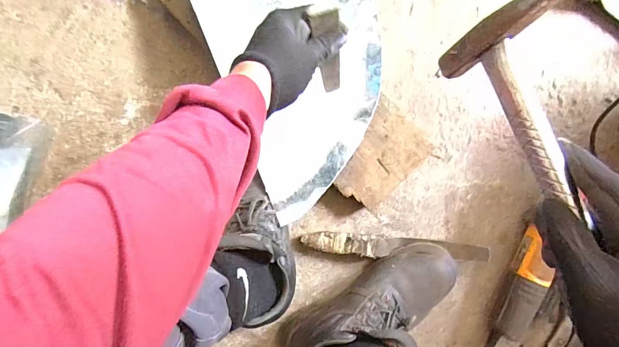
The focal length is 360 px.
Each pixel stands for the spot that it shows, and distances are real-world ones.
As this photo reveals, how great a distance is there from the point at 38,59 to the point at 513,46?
789 millimetres

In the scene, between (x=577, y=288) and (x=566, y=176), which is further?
(x=566, y=176)

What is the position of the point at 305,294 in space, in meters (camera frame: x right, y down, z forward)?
(-0.006, 0.206, 0.616)

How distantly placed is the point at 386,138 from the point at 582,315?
15.34 inches

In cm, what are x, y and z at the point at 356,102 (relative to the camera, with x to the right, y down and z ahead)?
(7.1, -10.6, 54.5)

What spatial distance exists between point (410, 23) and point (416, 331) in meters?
0.53

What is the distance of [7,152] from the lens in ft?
1.83

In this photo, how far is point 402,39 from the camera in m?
0.61

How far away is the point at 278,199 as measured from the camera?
517mm

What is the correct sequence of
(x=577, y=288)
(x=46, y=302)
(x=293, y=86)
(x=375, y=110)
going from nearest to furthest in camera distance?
(x=46, y=302) < (x=577, y=288) < (x=293, y=86) < (x=375, y=110)

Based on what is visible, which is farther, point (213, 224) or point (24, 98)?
point (24, 98)

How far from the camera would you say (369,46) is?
54.8 centimetres

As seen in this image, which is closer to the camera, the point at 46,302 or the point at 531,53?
the point at 46,302

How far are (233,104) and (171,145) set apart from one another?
0.06 metres

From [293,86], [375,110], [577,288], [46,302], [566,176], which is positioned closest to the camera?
[46,302]

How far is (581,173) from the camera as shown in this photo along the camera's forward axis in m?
0.24

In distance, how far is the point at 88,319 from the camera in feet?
0.58

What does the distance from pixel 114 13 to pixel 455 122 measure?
0.59 metres

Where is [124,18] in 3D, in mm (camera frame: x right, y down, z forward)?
(-304, -256, 610)

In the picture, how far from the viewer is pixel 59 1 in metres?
0.60

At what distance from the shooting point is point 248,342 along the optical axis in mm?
615

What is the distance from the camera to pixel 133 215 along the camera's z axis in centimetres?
20.5

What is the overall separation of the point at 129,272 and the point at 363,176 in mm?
425
